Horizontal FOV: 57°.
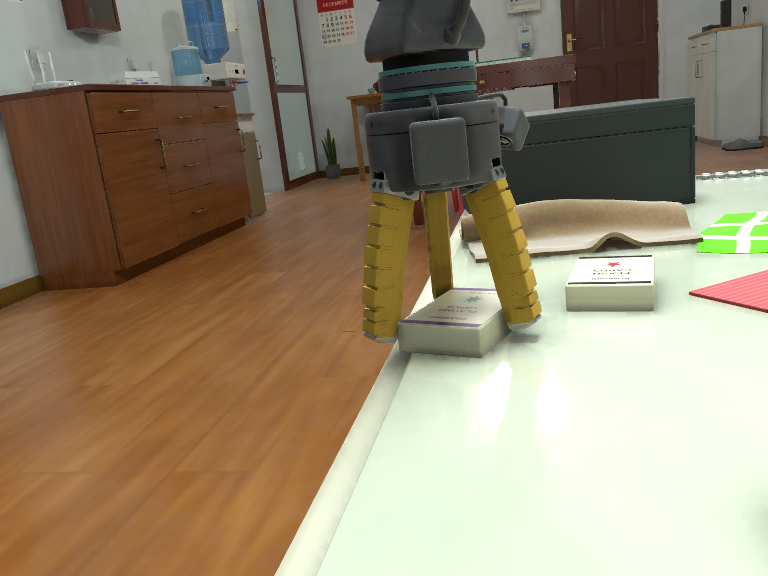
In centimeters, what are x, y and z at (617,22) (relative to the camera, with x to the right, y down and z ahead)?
(210.9, -239.8, 638.2)

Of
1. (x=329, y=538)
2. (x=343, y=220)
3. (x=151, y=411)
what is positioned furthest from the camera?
(x=343, y=220)

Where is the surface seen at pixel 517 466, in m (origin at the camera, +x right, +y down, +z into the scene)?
(0.059, 0.078, 0.311)

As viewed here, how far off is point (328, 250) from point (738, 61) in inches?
157.88

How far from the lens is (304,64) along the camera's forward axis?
6.918 m

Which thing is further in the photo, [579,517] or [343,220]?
[343,220]

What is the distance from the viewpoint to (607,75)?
21.340 feet

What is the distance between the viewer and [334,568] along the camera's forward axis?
0.255 metres

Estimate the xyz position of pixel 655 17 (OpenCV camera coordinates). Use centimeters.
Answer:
(242.2, -241.3, 630.4)

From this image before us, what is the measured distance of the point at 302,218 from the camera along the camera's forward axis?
4.467 metres

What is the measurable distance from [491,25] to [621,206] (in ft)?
20.678

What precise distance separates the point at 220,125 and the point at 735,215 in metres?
3.627

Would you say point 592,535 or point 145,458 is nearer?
point 592,535

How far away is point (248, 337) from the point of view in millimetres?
2098

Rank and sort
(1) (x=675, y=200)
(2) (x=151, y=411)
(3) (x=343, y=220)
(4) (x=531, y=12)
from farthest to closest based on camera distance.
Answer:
(4) (x=531, y=12), (3) (x=343, y=220), (2) (x=151, y=411), (1) (x=675, y=200)

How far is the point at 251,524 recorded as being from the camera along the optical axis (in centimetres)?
111.5

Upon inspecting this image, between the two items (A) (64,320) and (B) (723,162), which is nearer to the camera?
(A) (64,320)

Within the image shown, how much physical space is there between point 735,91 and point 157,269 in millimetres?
4625

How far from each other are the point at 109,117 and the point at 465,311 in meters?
2.874

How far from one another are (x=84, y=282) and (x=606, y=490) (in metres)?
3.129

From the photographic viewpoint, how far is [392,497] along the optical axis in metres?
0.298

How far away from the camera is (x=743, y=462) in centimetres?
29.3

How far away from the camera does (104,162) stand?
9.589 ft
